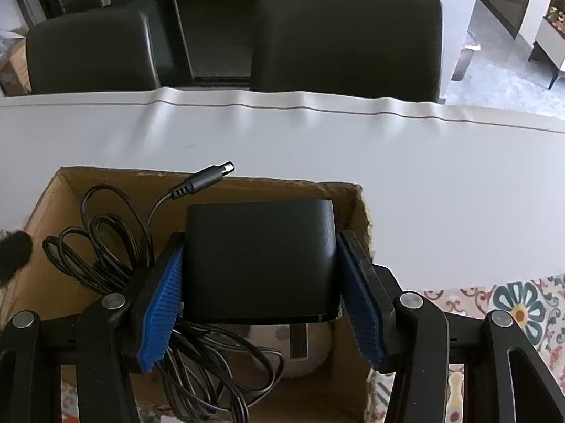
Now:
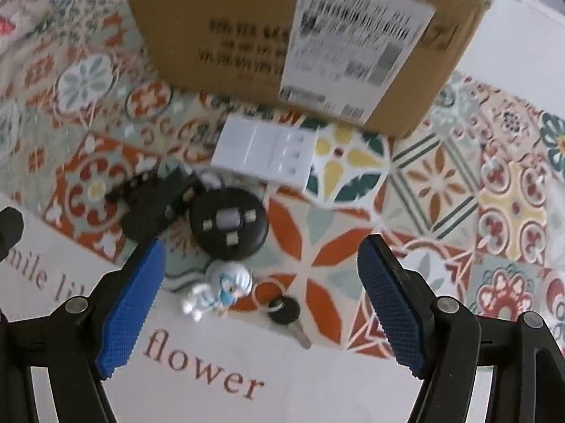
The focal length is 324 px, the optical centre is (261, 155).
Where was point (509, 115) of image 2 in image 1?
hidden
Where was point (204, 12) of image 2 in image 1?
hidden
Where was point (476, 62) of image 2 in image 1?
[414, 264]
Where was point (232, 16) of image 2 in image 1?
hidden
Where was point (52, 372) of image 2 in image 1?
on the gripper
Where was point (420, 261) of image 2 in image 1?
out of view
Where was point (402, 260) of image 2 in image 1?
out of view
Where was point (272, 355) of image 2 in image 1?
out of view
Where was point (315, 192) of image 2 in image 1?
out of view
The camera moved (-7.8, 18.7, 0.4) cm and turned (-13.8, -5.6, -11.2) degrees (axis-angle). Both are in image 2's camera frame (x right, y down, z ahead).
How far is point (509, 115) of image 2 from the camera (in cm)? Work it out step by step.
In image 1: hidden, so can't triangulate
Estimated depth: about 27.6 cm
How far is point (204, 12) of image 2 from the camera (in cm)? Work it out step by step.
In image 1: hidden, so can't triangulate
Estimated depth: about 19.8 cm
